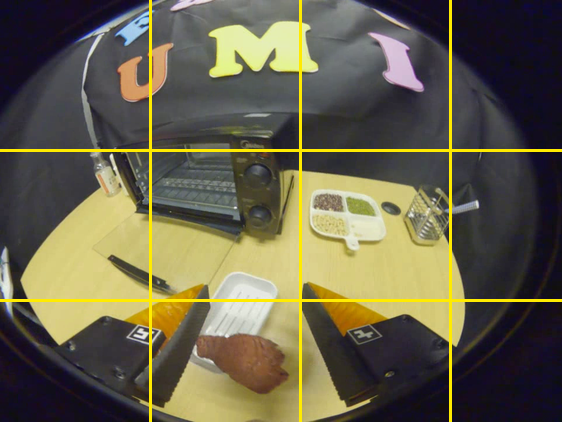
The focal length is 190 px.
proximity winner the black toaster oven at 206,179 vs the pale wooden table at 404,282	pale wooden table
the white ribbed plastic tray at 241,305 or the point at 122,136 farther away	point at 122,136
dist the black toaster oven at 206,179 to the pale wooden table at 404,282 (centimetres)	49.0
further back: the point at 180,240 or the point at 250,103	point at 250,103
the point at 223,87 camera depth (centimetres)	46.9
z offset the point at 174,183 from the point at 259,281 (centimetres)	18.0
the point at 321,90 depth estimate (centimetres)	45.5
